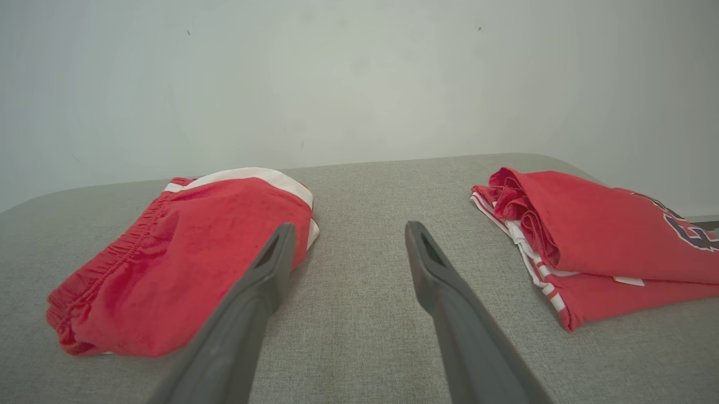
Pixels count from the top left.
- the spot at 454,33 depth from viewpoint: 52.6 centimeters.
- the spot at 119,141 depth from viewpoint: 64.3 centimeters.
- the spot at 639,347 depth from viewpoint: 17.5 centimeters.
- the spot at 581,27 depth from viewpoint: 51.1 centimeters.
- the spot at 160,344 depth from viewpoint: 16.5 centimeters.
